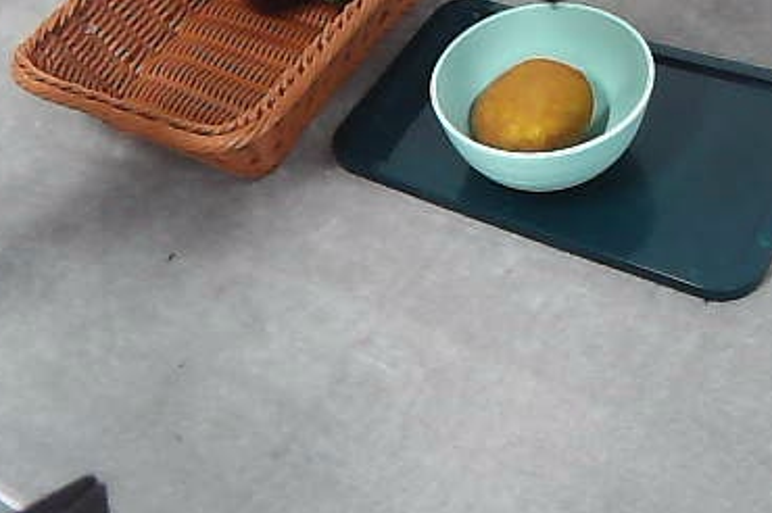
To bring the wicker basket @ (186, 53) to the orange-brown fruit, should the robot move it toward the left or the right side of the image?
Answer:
right
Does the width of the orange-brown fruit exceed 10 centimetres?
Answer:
no
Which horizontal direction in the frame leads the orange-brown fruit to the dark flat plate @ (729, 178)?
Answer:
right
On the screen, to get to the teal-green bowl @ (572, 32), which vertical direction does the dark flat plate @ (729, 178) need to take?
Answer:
up
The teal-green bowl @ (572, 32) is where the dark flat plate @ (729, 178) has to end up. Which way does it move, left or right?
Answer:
left
